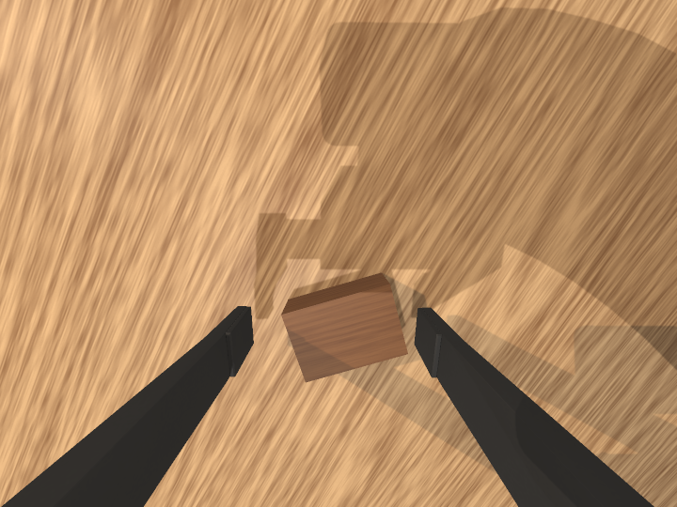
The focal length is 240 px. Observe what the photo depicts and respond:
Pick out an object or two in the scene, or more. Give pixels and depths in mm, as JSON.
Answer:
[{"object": "block", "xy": [344, 327], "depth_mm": 118}]

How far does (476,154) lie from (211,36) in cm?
13.7

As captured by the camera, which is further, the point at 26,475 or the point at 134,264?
the point at 26,475

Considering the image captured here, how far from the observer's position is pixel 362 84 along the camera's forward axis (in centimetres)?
11.6

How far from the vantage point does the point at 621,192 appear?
13.0cm

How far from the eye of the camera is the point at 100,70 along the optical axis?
111 mm

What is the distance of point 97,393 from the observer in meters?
0.142

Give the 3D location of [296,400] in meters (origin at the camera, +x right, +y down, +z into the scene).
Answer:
(-0.025, 0.089, 0.148)

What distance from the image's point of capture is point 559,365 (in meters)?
0.149

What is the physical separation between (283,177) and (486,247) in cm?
11.5

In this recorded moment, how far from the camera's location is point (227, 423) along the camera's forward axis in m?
0.149

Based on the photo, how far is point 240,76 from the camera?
0.373 feet

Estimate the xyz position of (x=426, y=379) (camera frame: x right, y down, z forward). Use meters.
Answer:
(0.053, 0.077, 0.148)

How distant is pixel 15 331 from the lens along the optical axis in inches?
5.26

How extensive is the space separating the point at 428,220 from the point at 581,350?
0.127 m

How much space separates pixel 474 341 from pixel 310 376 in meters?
0.097

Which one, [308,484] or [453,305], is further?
[308,484]
